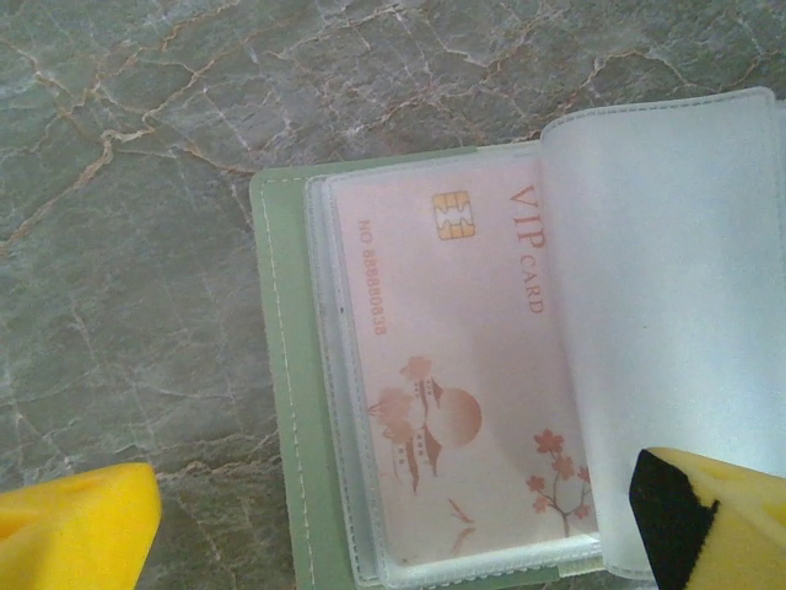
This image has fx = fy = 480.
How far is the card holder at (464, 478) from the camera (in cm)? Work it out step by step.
Real size ≈ 5.5 cm
Opposite edges: (327, 389), (562, 353)
Size in the image = √((562 - 327)² + (389 - 353)²) = 238 px
Distance from the camera = focal length · real size / size in the image = 480 · 5.5 / 238 = 11.1 cm
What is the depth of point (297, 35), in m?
0.136
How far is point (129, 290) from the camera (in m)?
0.124
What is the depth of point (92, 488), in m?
0.078
